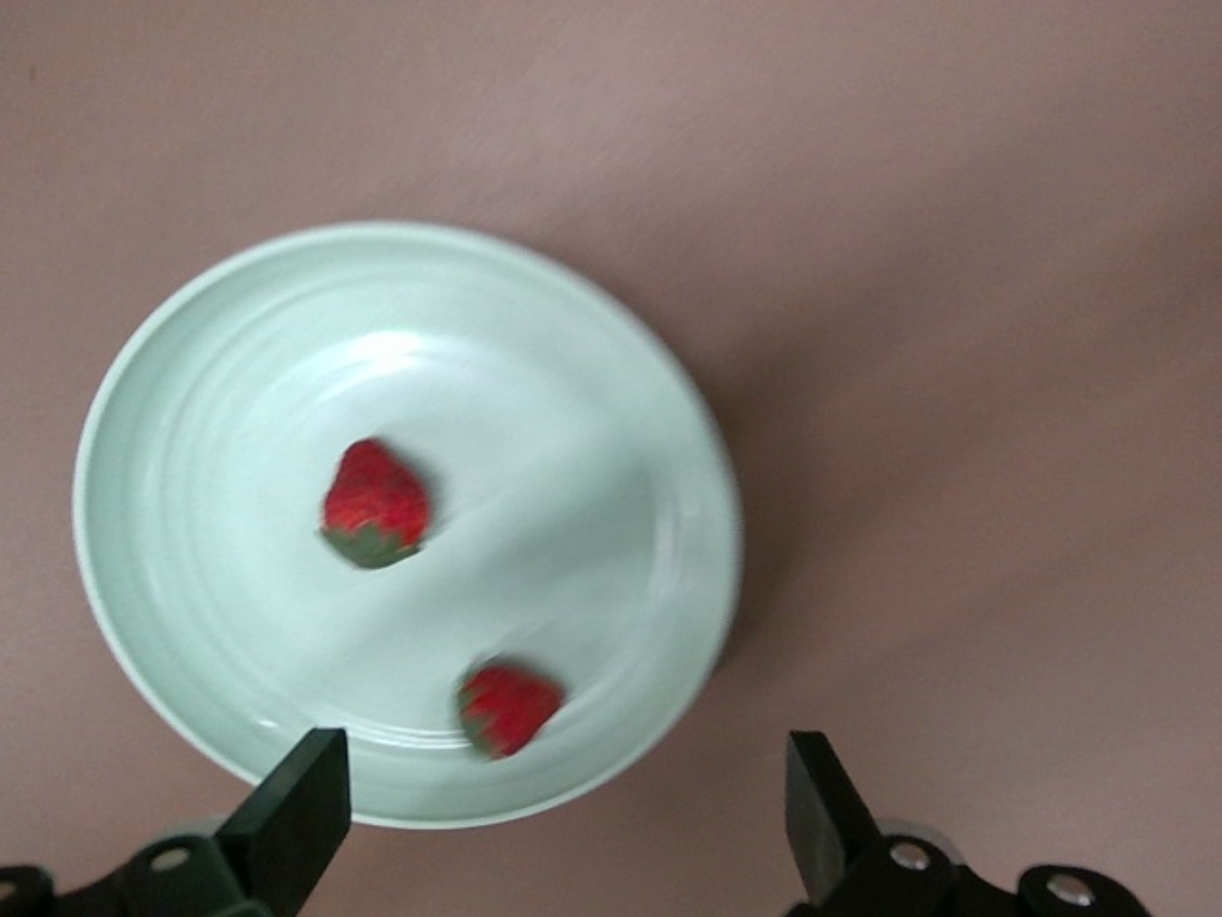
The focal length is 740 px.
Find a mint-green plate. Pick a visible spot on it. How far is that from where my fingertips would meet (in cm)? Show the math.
Where the fingertips would meet: at (570, 746), depth ≈ 16.4 cm
Mint-green plate: at (631, 402), depth ≈ 22.3 cm
Ahead = object depth − fingertip depth = 22.3 − 16.4 = 5.9 cm
Right of the fingertips ≈ 1.5 cm
Down from the fingertips ≈ -8.2 cm
Total distance = √(ahead² + right² + down²) = √(5.9² + 1.5² + (-8.2)²) = 10.2 cm
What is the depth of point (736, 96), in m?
0.210
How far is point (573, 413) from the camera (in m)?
0.229
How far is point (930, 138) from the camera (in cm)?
21.4
